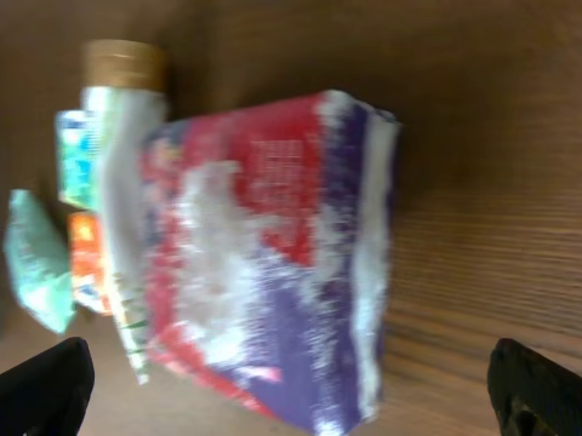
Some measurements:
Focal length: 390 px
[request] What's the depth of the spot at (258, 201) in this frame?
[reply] It's 0.147 metres away.
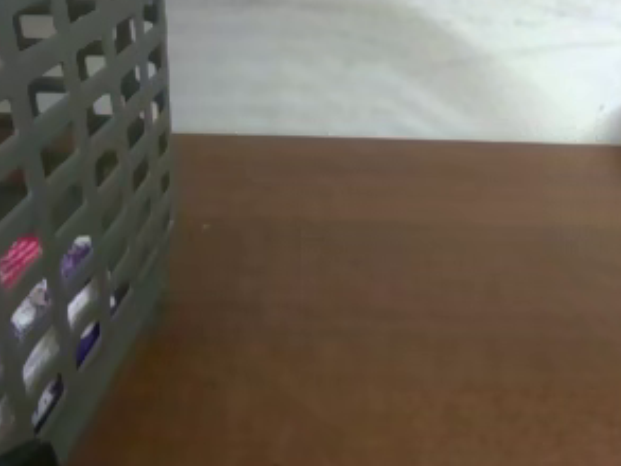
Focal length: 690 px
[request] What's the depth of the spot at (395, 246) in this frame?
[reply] It's 0.470 metres away.
